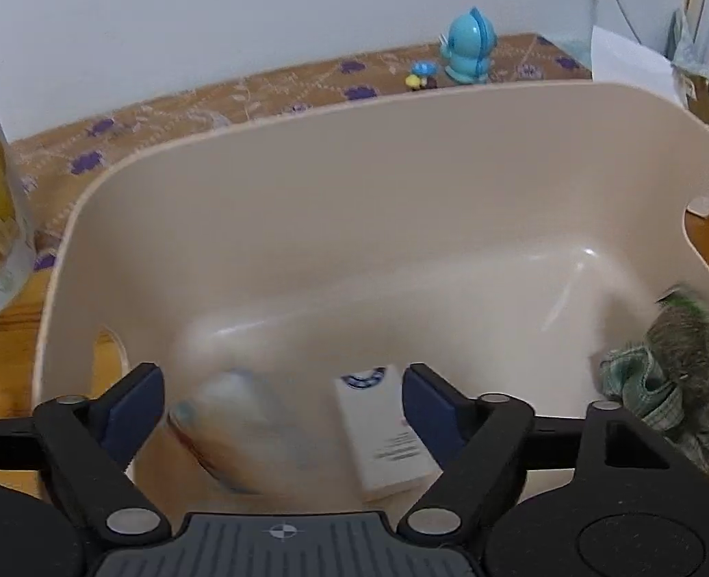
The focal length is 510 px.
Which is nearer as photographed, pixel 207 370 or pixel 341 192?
pixel 341 192

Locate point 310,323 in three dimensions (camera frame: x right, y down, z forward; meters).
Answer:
(-0.024, 0.019, 0.275)

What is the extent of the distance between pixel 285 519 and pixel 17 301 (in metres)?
0.311

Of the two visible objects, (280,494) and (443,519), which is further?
(280,494)

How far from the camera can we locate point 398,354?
265 millimetres

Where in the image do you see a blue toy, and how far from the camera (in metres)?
(469, 44), 0.421 metres

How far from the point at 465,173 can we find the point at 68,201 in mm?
297

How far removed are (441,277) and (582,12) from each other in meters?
0.503

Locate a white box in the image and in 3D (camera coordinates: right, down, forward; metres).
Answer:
(384, 435), at (0.015, 0.067, 0.227)

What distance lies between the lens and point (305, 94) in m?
0.440

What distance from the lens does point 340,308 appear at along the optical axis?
0.920 ft

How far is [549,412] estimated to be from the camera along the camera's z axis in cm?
24.5

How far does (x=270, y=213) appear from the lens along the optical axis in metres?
0.232

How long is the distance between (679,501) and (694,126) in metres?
0.229

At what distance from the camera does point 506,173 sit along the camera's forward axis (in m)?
0.258

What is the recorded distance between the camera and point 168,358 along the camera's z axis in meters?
0.246

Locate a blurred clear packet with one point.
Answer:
(240, 430)

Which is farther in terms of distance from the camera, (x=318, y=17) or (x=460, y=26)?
(x=318, y=17)

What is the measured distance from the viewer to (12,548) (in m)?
0.047

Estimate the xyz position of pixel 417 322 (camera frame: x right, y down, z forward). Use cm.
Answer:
(3.4, 1.8, 27.7)

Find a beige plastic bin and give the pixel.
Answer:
[354,159]
